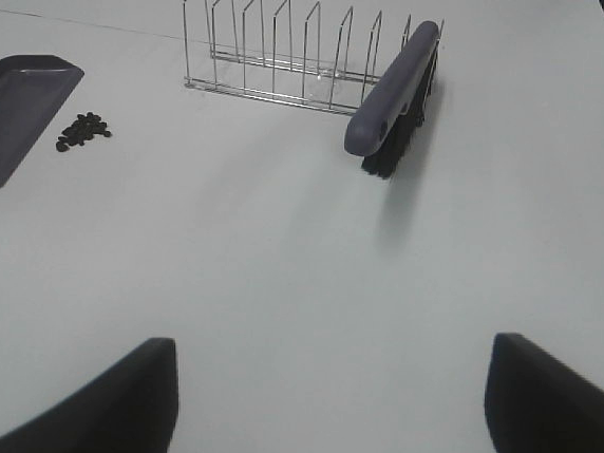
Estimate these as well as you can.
gripper advance to level with the brush near (393, 89): 36.6 centimetres
the brush near (393, 89) offset above or below gripper aim (wrist camera): up: 2.7 centimetres
required lateral move for the brush near (393, 89): right
